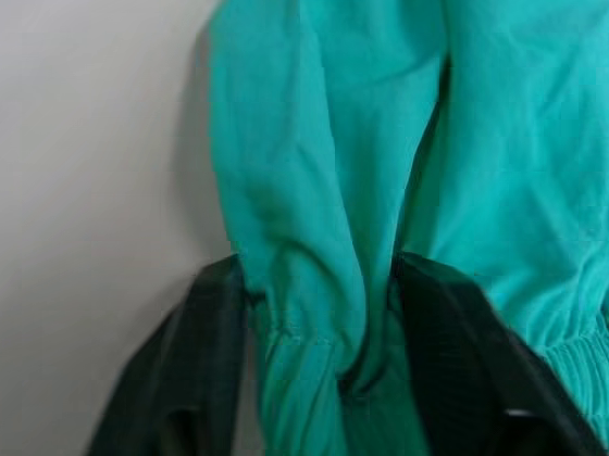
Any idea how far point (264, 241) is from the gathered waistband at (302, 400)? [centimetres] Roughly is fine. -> 3 cm
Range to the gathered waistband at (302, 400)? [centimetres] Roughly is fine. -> 8 cm
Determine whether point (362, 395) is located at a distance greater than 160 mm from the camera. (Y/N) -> N
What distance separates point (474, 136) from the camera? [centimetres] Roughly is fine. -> 10 cm
